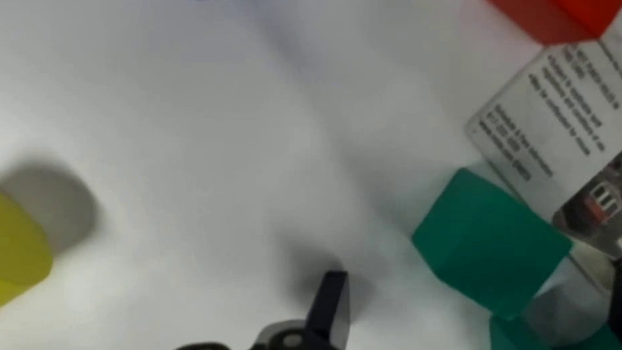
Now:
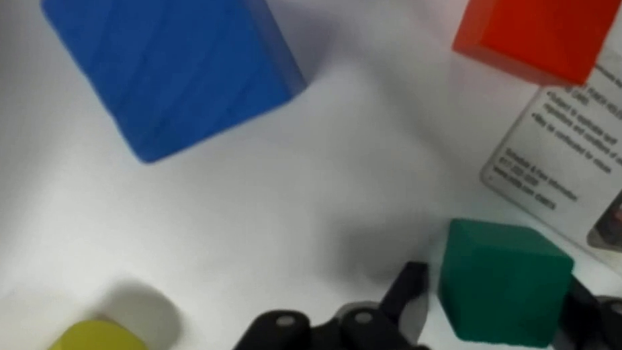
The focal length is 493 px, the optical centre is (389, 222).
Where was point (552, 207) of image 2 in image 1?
[526, 178]
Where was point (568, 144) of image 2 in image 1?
[556, 116]
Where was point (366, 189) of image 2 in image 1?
[344, 111]
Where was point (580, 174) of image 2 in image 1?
[561, 150]
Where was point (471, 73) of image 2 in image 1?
[480, 14]
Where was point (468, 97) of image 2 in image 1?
[471, 39]
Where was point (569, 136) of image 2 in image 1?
[558, 107]
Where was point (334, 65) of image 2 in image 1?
out of view
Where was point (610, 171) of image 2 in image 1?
[588, 154]
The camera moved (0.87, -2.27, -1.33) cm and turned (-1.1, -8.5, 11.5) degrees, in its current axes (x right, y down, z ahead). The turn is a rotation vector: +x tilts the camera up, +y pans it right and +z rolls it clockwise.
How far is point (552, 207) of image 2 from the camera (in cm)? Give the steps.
Match in image 1: (526, 178)
Lens distortion: small
Without the rotation = (526, 178) rotated by (1.1, 8.5, -11.5) degrees = (595, 130)
Parallax in y = 130 - 207 = -77 px
Pixels from centre = 130 - 222 = -92 px
Depth = (focal length * move down - pixels from centre * move ahead) / parallax = (493 * (-2.27) - (-92) * (-1.33)) / (-77) = (-1119.11 - 122.36) / (-77) = -1241.47 / (-77) = 16.1 cm
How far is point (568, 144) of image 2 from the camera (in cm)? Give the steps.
Match in image 1: (556, 116)
Lens distortion: small
Without the rotation = (556, 116) rotated by (1.1, 8.5, -11.5) degrees = (615, 58)
Parallax in y = 58 - 144 = -86 px
Pixels from centre = 58 - 222 = -164 px
Depth = (focal length * move down - pixels from centre * move ahead) / parallax = (493 * (-2.27) - (-164) * (-1.33)) / (-86) = (-1119.11 - 218.12) / (-86) = -1337.23 / (-86) = 15.5 cm
